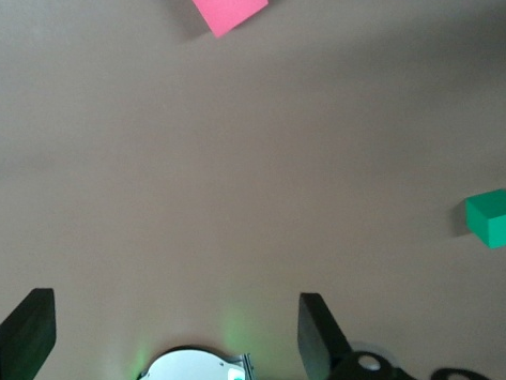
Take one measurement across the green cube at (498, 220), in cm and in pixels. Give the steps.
Physical size ≈ 6.9 cm
Endpoints: (492, 192), (504, 245)
Apparent size = √((504 − 492)² + (245 − 192)²) = 54 px
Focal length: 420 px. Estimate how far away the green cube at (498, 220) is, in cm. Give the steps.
Depth = focal length × physical size ÷ apparent size = 420 × 6.9 ÷ 54 = 53.7 cm
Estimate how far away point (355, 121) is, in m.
0.507
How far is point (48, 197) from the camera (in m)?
0.556
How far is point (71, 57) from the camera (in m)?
0.473
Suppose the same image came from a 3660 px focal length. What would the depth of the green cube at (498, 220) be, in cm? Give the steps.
Depth = focal length × physical size ÷ apparent size = 3660 × 6.9 ÷ 54 = 467.7 cm
